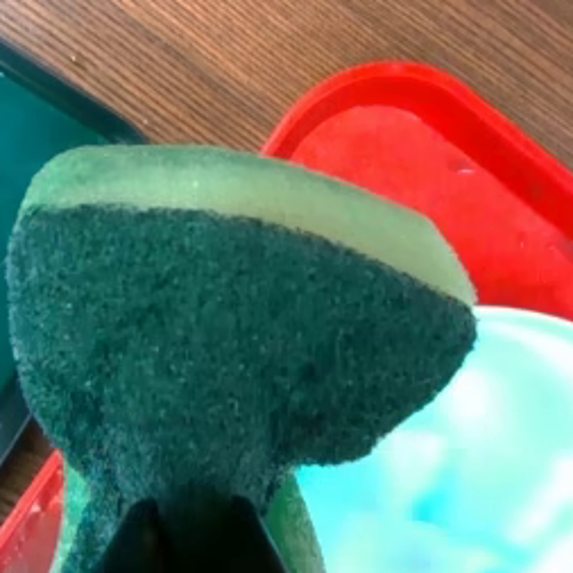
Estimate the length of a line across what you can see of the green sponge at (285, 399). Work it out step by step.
Physical size ≈ 5.5 cm
Edge pixels: (32, 408), (433, 394)
Apparent size = √((433 − 32)² + (408 − 394)²) = 401 px
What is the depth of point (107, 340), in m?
0.092
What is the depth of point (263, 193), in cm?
9.4
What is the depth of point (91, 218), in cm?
9.0
